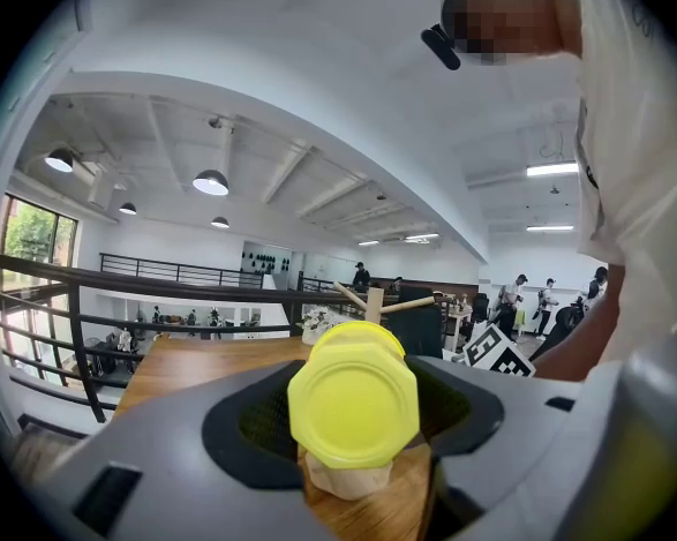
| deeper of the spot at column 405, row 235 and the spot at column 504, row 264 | The spot at column 405, row 235 |
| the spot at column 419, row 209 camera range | 2.10 meters |
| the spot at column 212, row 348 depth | 0.60 meters |
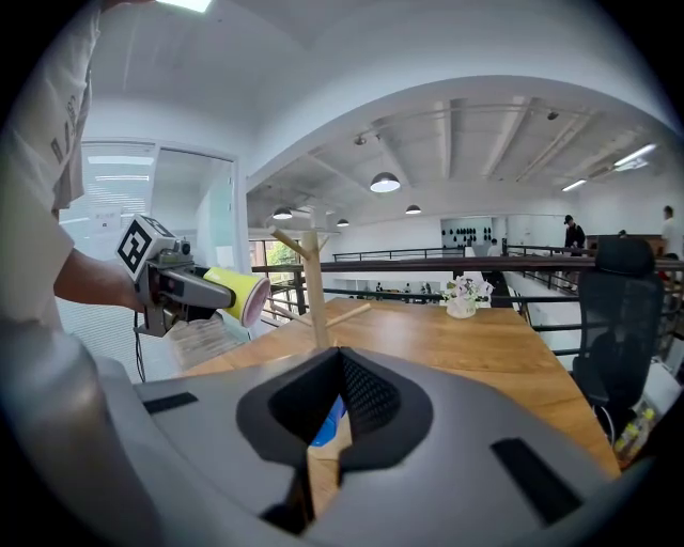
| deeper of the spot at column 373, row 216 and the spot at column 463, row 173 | The spot at column 373, row 216 |
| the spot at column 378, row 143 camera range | 3.07 meters |
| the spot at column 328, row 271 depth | 1.36 meters |
